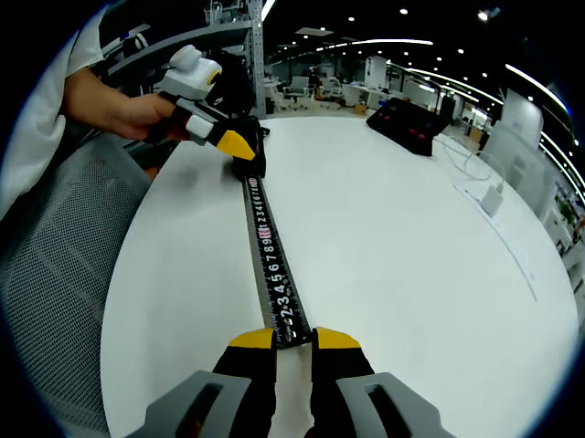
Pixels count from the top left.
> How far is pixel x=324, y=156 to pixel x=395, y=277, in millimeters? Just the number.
255
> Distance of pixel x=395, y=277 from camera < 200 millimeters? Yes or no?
Yes
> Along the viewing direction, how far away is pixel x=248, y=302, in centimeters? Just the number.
14.1
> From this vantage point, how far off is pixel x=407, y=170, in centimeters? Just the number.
30.7
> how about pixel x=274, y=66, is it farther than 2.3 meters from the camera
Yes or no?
Yes
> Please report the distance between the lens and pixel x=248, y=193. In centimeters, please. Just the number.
23.5
